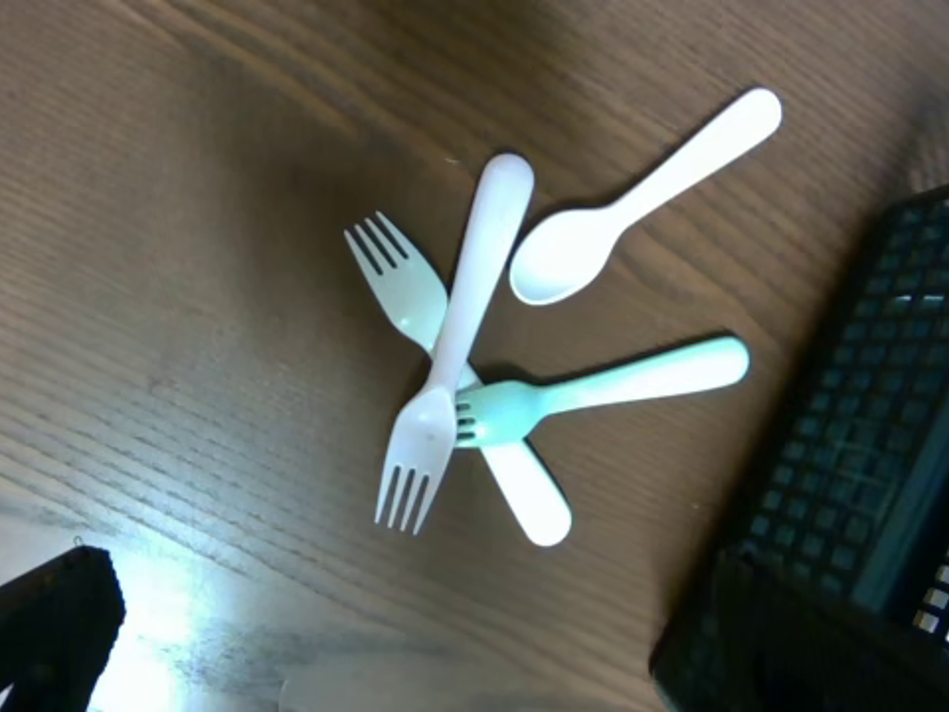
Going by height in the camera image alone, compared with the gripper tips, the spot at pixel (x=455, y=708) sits lower.
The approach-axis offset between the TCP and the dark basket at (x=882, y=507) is 11.1 centimetres.
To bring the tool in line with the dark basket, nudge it right.
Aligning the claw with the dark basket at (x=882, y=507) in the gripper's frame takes 17.1 centimetres right and 7.7 centimetres down.
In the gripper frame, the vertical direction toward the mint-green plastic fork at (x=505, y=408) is down.
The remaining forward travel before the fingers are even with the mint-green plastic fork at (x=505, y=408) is 15.8 centimetres.
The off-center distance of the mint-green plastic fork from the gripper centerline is 4.0 centimetres right.
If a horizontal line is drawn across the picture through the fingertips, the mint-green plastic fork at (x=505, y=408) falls above it.
